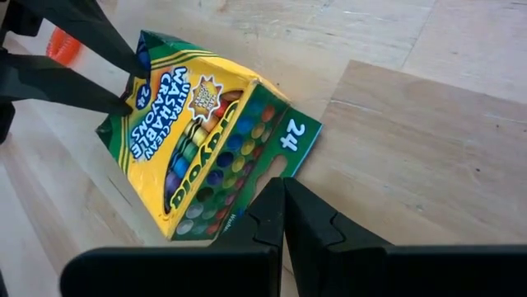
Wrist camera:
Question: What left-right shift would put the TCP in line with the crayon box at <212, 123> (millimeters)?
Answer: left: 31

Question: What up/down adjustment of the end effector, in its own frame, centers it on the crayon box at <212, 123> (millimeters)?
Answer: up: 26

